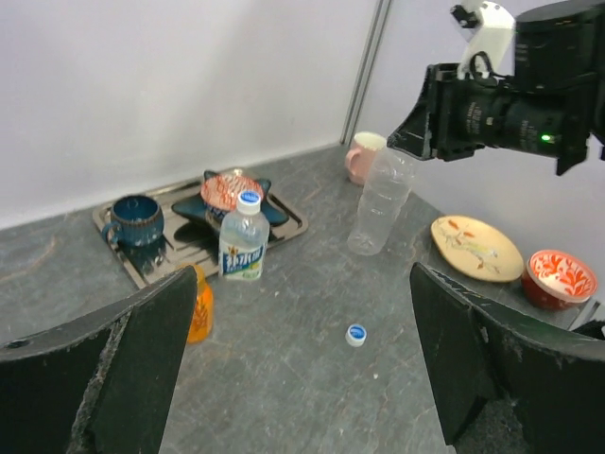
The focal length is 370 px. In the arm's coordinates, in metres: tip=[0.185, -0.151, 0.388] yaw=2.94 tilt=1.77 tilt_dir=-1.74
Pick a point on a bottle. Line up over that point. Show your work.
Bottle: at (244, 227)
Where the gripper would land: below the image
Gap right in the image: about -0.045 m
Gap up in the image: about 0.277 m
Image right, in the arm's axes = (cos(yaw), sin(yaw)) = (cos(2.94), sin(2.94)) = (-0.980, 0.200)
Image up, in the arm's axes = (-sin(yaw), cos(yaw)) = (-0.200, -0.980)
Move = gap right * image right + gap up * image up = -0.045 * (-0.980, 0.200) + 0.277 * (-0.200, -0.980) = (-0.011, -0.280) m
Goal = tip + move = (0.185, -0.151) + (-0.011, -0.280) = (0.174, -0.431) m
Distance to move = sqrt((-0.011)^2 + (-0.280)^2) = 0.280 m
Lined up to begin with (within 0.02 m)? 0.280 >= 0.02, so no
